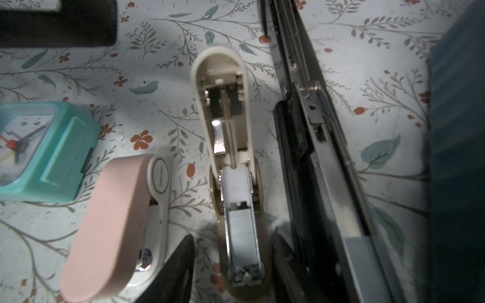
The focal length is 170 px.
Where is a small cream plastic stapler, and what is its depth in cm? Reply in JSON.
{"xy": [219, 68], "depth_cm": 6.3}
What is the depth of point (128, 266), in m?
0.073
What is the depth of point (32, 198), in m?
0.100
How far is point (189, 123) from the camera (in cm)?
13.5
